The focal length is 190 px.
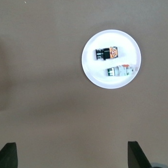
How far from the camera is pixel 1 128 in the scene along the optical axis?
0.668 m

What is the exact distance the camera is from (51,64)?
611 millimetres

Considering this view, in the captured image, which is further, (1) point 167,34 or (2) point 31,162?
(2) point 31,162

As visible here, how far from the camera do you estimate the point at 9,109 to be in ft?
2.139

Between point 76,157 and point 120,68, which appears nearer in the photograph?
point 120,68

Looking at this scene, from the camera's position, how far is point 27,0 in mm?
570

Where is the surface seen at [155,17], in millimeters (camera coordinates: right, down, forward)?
(218, -203, 566)

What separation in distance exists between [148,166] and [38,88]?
1.807 ft

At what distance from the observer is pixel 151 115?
2.088 ft

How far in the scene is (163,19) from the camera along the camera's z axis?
1.856 ft

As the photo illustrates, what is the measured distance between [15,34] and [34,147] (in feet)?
1.305

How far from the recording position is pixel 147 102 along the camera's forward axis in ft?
2.054

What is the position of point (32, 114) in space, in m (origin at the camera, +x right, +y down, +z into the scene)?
(-0.178, 0.106, 0.653)

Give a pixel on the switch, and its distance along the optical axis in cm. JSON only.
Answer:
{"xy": [106, 52], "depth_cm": 56.7}

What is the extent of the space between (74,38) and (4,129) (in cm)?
40.3

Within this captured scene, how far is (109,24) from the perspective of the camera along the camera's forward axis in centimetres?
57.6

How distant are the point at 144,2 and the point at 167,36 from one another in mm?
127
